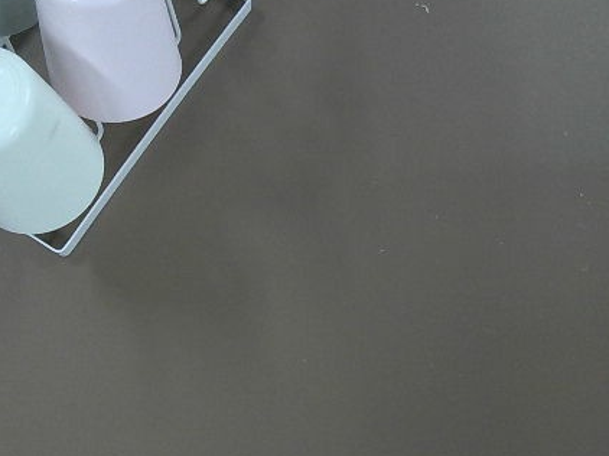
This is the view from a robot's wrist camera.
Please tell me whether the point at <175, 361> or the point at <49, 133> is farther from the camera. Answer in a sentence. -> Between the point at <175, 361> and the point at <49, 133>, the greater distance from the camera belongs to the point at <175, 361>.
Is the point at <475, 44> in excess of 41 centimeters from the lens? -> yes
Need to know how much deeper the point at <274, 282> is than the point at <113, 15>. Answer in a sentence. -> The front-to-back separation from the point at <113, 15> back to the point at <274, 282> is 13.2 centimeters.
At what distance from the camera does the point at <437, 334> appear? Answer in a sentence. -> The point at <437, 334> has a depth from the camera of 45.6 centimeters.
Could you tell me how far apart the point at <417, 0> and the point at <49, 133> really are? Answer in a sentence. -> The distance of the point at <417, 0> from the point at <49, 133> is about 30.9 centimeters.
